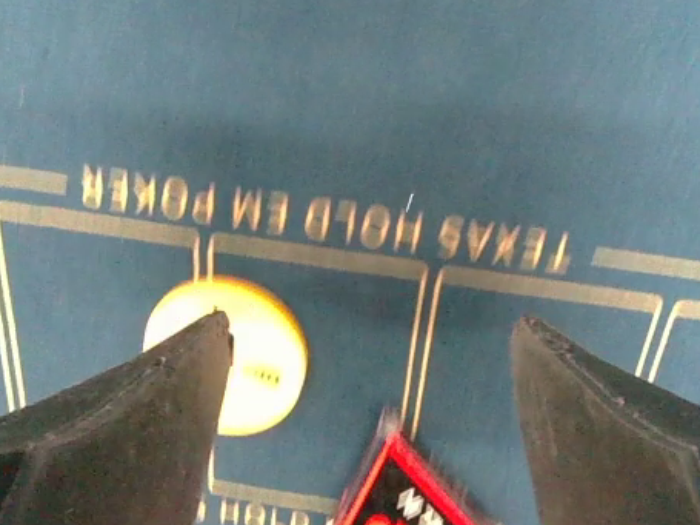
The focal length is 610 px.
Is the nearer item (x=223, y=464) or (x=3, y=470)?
(x=3, y=470)

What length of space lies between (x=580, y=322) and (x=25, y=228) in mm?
157

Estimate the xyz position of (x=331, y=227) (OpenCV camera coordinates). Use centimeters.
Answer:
(-0.5, -0.9, 16.0)

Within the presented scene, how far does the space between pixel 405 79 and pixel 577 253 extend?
0.204 ft

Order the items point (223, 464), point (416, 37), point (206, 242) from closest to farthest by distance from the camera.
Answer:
point (416, 37) < point (206, 242) < point (223, 464)

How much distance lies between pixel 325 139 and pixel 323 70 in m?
0.02

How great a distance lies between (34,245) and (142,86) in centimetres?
5.9

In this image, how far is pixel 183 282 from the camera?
172 mm

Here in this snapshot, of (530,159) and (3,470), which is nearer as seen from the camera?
(3,470)

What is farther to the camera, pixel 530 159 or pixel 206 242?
pixel 206 242

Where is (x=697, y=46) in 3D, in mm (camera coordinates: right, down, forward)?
(78, -48, 130)

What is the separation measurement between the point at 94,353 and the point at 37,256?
3.4 centimetres

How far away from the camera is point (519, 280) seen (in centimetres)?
15.8

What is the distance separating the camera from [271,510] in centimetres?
20.3

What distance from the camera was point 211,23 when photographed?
143 millimetres

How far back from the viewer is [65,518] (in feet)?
0.24

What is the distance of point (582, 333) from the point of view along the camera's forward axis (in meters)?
0.16

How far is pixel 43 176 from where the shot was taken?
165mm

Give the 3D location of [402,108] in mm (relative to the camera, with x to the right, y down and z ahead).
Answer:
(13, -37, 145)

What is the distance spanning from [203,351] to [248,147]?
0.178ft

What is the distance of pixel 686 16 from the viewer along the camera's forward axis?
12.8 centimetres

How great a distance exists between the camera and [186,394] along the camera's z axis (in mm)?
119

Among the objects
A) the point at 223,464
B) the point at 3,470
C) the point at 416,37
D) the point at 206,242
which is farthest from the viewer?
the point at 223,464
